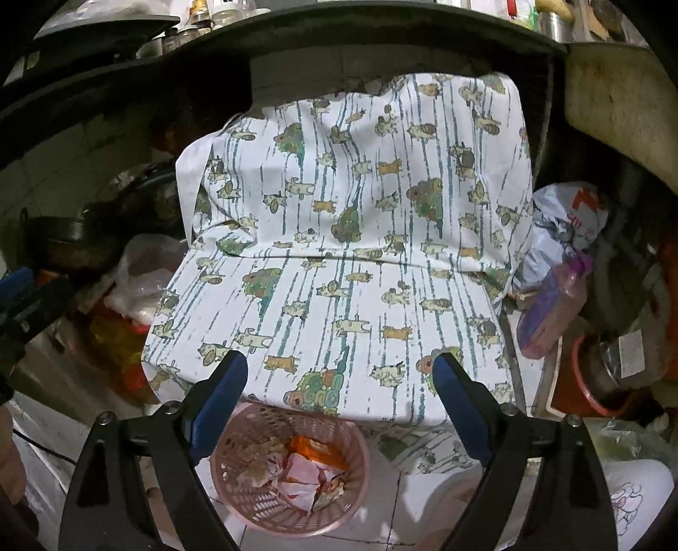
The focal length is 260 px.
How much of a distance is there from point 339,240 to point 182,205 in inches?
13.64

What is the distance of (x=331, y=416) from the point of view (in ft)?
0.875

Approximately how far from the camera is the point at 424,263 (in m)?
0.447

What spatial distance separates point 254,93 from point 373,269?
0.693 metres

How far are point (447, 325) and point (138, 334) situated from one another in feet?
2.194

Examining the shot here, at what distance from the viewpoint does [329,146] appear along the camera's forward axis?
0.446m

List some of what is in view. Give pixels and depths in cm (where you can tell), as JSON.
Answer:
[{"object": "purple bottle", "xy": [554, 310], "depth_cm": 37.7}, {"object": "red tub", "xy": [590, 396]}, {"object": "trash", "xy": [296, 471], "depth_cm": 35.8}, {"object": "bag", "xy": [564, 221]}]

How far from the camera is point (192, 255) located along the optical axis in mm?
468

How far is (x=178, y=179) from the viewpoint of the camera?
430mm

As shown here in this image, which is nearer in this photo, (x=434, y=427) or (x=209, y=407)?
(x=209, y=407)

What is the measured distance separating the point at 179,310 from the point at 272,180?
29.3 centimetres

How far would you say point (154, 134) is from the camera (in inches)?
24.18

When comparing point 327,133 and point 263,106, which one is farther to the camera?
point 263,106

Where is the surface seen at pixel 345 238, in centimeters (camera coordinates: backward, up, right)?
(-48.5, 8.3, 1.5)

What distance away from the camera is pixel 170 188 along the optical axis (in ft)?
1.544

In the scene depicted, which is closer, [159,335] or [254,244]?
[159,335]

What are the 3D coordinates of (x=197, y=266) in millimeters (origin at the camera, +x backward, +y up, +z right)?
(-458, 32, -277)

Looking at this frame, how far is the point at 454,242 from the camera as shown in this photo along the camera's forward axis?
42.6 cm
